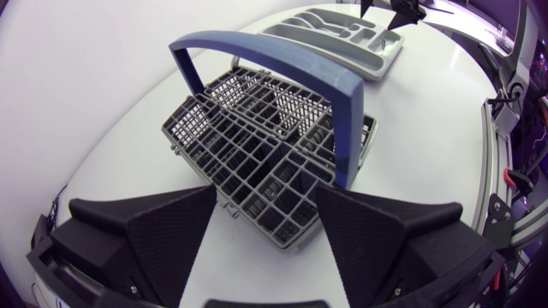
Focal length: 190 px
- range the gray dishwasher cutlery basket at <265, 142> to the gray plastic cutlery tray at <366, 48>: 38.1 cm
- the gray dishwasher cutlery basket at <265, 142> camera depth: 17.8 cm
